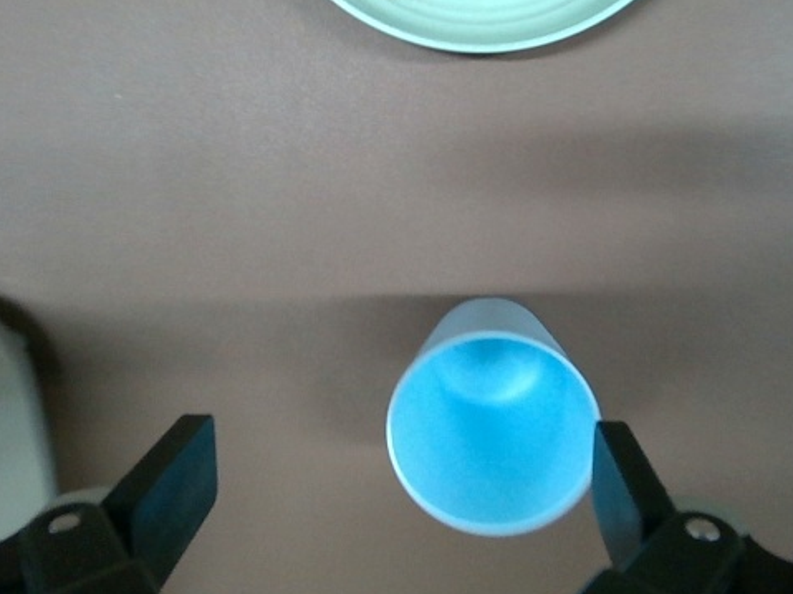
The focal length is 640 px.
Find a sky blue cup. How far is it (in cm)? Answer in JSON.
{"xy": [494, 412], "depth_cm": 30.7}
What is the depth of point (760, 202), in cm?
29.3
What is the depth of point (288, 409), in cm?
32.1
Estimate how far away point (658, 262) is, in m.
0.30
